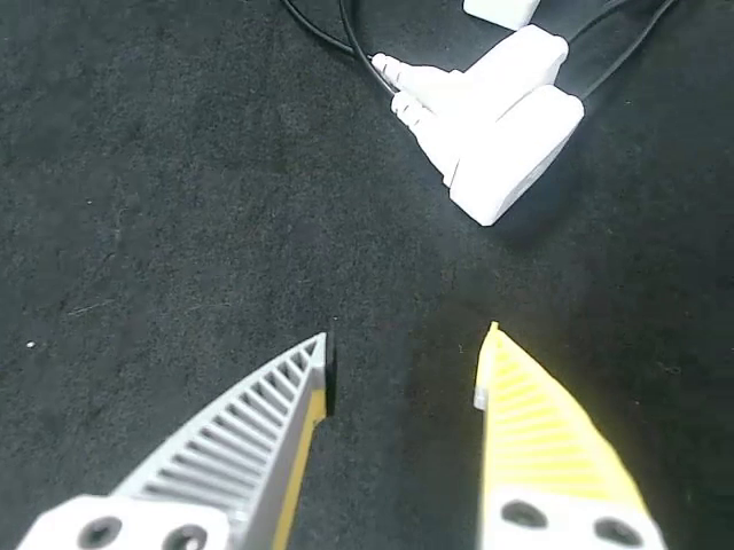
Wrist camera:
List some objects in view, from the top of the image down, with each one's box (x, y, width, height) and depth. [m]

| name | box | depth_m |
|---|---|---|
| black cable | [579, 0, 99, 101] | 0.214 |
| black cable | [281, 0, 75, 57] | 0.228 |
| white power adapter | [373, 26, 211, 200] | 0.186 |

